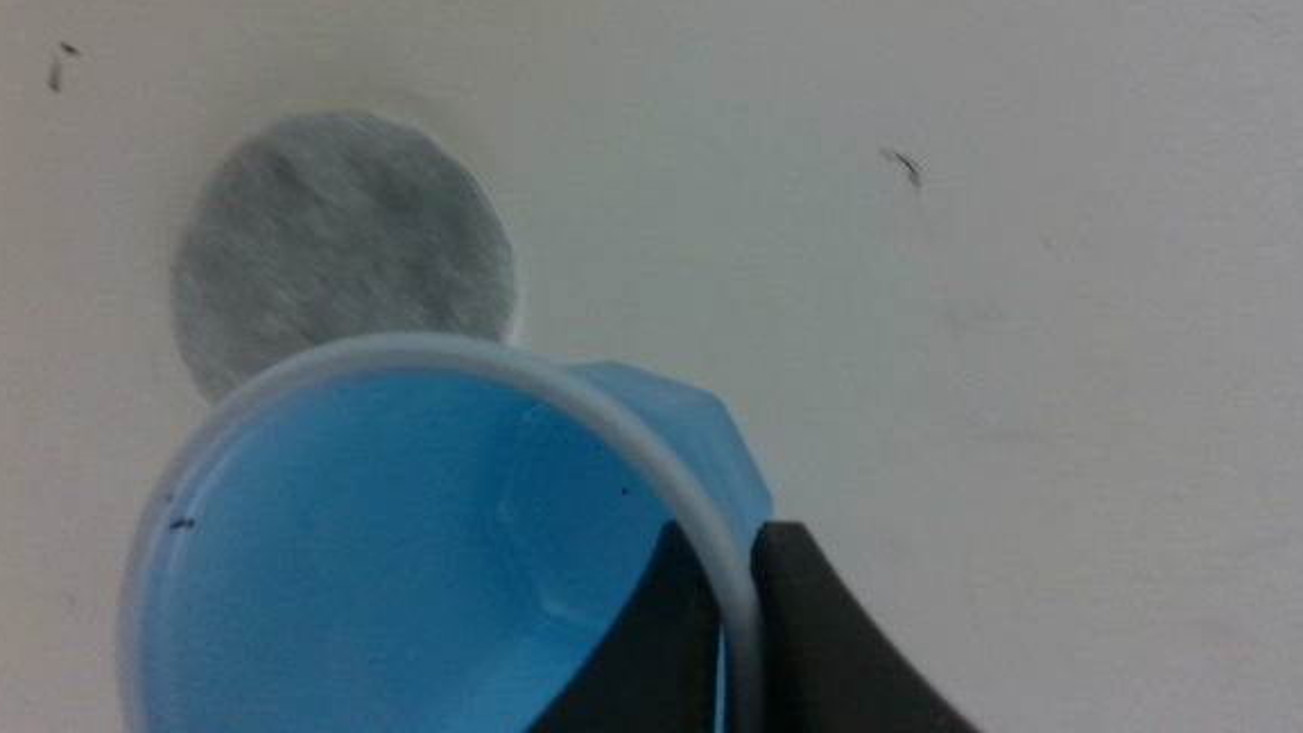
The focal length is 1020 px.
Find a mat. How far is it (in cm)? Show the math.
Position in the image: (340, 247)
Edge pixels: (169, 277), (492, 208)
Apparent size = sqrt((492 - 169)^2 + (277 - 208)^2) = 330 px
True size: about 8.4 cm
Depth = focal length * true size / apparent size = 1020 * 8.4 / 330 = 26.0 cm
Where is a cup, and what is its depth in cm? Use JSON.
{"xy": [385, 553], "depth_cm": 15.5}
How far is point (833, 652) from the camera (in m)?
0.089
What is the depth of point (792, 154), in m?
0.252
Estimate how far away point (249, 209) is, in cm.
25.4
